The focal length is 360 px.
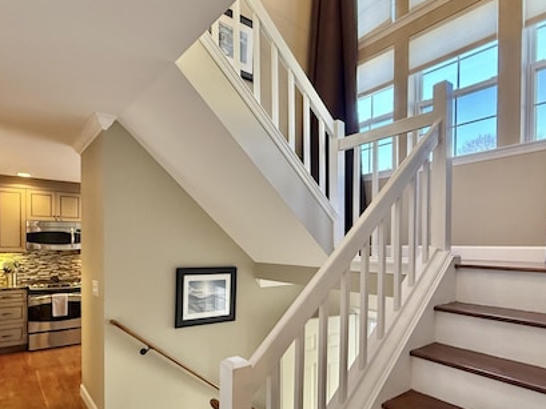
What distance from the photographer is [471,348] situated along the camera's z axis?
61.0 inches

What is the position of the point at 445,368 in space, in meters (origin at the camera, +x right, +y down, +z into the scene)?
(0.68, 0.67, 1.43)

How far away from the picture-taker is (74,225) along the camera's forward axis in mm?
5041

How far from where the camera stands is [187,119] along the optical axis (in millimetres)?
2244

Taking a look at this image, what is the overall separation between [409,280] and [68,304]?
466 cm

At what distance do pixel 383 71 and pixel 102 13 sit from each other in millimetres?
3055

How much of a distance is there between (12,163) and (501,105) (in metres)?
4.71

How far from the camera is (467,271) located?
1841 millimetres

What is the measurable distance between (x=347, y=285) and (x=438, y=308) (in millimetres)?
524

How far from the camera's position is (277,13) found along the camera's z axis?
13.6ft

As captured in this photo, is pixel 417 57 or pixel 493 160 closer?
pixel 493 160

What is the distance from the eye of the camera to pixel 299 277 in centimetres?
312

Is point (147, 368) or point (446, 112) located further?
point (147, 368)

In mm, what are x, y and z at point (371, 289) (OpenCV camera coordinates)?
(703, 636, 2616)

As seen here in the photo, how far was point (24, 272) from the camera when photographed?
16.0ft

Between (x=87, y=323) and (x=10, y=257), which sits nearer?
(x=87, y=323)

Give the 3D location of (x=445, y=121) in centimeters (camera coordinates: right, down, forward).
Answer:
(86, -40, 198)

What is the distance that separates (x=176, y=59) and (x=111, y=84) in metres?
0.51

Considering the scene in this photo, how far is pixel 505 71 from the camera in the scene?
3008mm

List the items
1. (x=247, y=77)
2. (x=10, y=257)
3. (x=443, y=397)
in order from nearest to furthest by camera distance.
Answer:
(x=443, y=397)
(x=247, y=77)
(x=10, y=257)

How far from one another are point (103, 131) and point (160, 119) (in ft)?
1.89

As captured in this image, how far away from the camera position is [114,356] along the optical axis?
97.2 inches

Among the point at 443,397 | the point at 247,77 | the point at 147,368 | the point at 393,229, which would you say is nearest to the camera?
the point at 443,397
